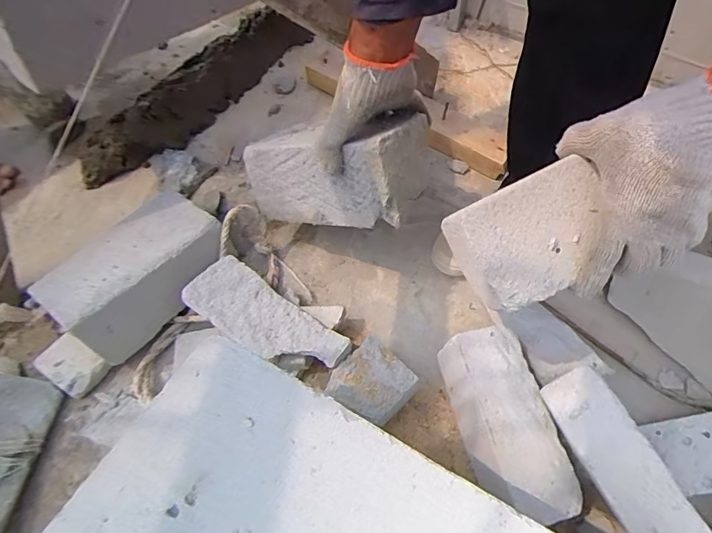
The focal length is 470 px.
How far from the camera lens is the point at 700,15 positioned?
659 mm

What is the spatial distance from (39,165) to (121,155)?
250 millimetres

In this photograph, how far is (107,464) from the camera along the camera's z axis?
33.2 cm

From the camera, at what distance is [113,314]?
54.3 cm

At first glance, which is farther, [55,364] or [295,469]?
[55,364]

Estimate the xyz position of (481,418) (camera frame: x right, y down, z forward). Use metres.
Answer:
(0.129, 0.156, 0.468)

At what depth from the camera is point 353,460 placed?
1.049ft

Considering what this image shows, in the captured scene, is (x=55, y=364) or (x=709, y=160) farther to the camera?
(x=55, y=364)

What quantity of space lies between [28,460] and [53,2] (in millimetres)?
530

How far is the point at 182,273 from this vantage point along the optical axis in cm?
59.2

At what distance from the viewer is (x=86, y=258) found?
1.903 ft

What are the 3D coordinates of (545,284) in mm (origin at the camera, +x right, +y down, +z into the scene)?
(159, 15, 378)

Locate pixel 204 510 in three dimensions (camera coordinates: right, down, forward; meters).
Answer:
(-0.097, 0.159, 0.314)

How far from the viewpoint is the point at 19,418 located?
0.556 m

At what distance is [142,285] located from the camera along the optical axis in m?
0.553

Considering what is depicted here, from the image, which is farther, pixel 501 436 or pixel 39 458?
pixel 39 458

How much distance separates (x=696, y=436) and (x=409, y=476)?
1.193 ft

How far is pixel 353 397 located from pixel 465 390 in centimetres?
12.1

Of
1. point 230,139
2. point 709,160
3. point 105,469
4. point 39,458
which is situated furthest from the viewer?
point 230,139

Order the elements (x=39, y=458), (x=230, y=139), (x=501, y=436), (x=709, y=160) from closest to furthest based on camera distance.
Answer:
(x=709, y=160)
(x=501, y=436)
(x=39, y=458)
(x=230, y=139)

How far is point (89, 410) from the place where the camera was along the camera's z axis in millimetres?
590

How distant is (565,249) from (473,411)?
0.203m

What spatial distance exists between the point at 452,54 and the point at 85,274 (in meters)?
0.699
